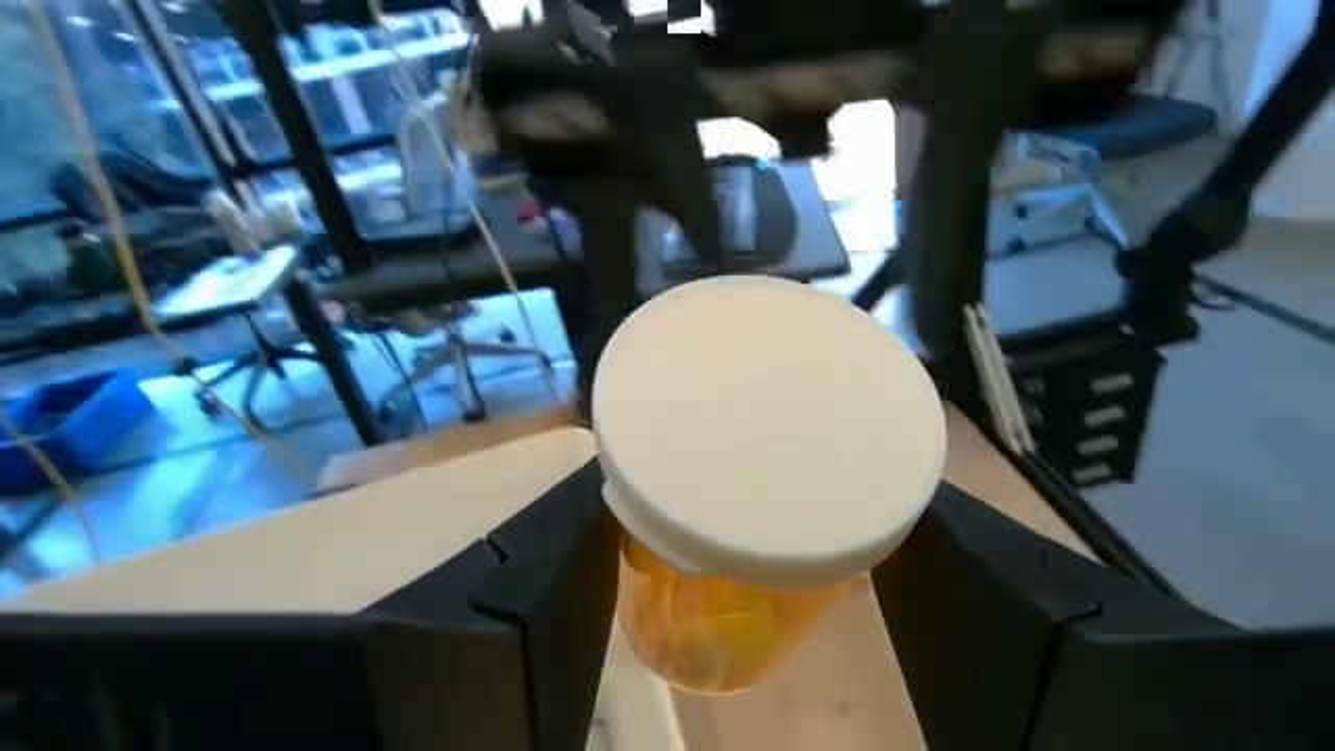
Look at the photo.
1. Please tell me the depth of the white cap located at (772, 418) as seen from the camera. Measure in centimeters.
9.7 centimeters
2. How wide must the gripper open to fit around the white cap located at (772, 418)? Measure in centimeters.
5.0 centimeters
